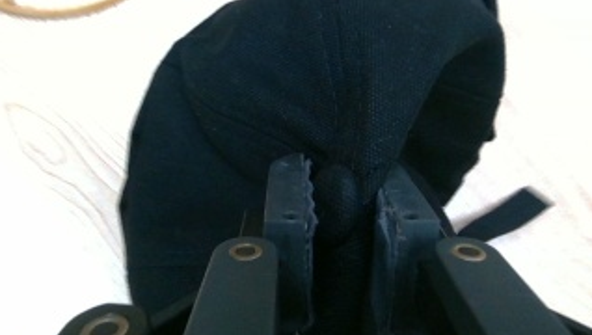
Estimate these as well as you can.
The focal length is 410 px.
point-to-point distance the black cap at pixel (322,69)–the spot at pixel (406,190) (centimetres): 3.8
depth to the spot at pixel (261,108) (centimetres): 11.8
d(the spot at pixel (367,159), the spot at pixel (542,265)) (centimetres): 19.4
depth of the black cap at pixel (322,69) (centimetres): 10.5
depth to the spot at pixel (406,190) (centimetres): 8.9
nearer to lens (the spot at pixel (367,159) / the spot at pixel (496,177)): spot at pixel (367,159)
